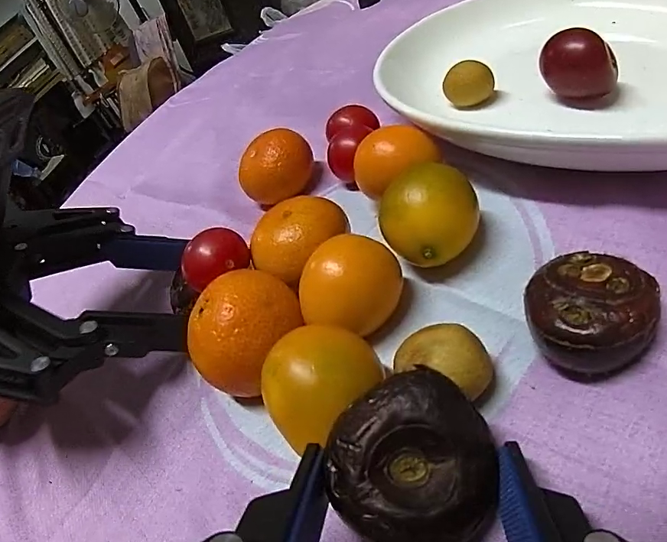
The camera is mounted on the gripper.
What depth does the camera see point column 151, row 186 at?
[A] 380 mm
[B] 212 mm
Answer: A
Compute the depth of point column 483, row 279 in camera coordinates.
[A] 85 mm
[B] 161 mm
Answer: B
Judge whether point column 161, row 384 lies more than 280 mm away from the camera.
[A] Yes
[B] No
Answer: B
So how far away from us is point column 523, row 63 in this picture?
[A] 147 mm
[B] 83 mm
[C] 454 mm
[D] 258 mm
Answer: D
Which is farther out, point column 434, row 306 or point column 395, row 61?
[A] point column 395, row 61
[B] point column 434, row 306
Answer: A
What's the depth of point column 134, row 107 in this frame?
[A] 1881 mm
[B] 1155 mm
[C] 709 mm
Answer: A
